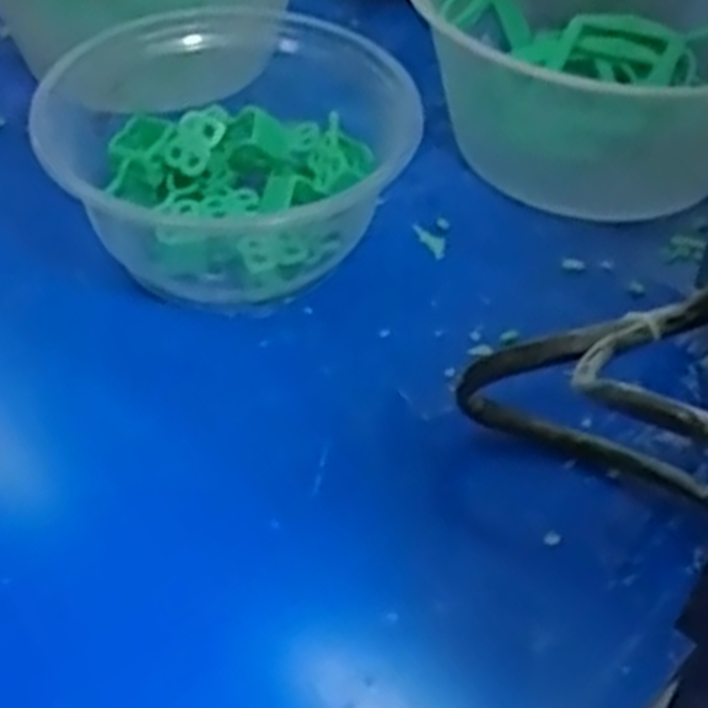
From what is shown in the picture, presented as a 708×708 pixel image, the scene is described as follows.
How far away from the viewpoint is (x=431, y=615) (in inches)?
12.53

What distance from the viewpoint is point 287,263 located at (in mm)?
395

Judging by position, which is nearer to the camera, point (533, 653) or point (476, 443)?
point (533, 653)

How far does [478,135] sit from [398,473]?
0.574 feet

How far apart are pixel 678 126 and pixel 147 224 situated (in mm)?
212

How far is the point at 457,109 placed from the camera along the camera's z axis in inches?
18.27

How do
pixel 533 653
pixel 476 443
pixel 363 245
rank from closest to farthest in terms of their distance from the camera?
pixel 533 653 → pixel 476 443 → pixel 363 245

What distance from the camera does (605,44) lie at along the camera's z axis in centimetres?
49.1

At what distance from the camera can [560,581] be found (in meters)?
0.329

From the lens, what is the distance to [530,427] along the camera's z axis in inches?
13.96

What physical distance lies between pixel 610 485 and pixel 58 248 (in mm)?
219

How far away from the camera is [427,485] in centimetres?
35.3

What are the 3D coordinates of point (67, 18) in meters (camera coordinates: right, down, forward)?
(-0.114, -0.133, 0.434)

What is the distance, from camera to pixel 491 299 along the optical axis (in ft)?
1.349

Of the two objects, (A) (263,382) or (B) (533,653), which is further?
(A) (263,382)

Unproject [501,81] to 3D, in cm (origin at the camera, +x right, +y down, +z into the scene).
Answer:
(6.1, -11.3, 45.6)

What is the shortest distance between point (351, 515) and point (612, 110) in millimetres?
208

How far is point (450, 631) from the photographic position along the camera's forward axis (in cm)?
31.5

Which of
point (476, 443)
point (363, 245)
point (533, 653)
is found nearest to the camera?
point (533, 653)

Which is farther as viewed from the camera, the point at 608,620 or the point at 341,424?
the point at 341,424

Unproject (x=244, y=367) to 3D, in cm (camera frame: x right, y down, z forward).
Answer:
(-3.8, 0.5, 38.2)

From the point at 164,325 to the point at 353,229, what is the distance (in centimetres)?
7.6
